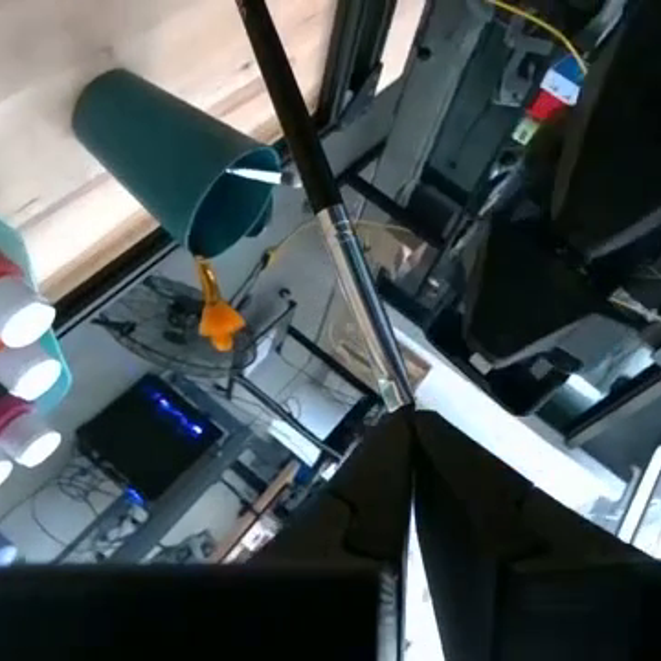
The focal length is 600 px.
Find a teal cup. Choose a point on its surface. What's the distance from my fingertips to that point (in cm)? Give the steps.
Where the fingertips would meet: pixel (418, 432), depth ≈ 10.9 cm
Teal cup: pixel (162, 145), depth ≈ 33.1 cm
Ahead = object depth - fingertip depth = 33.1 - 10.9 = 22.2 cm
Right of the fingertips ≈ -12.1 cm
Down from the fingertips ≈ -12.2 cm
Total distance = √(ahead² + right² + down²) = √(22.2² + (-12.1)² + (-12.2)²) = 28.1 cm
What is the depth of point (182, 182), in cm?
32.4
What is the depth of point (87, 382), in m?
2.479
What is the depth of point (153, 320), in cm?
192.3
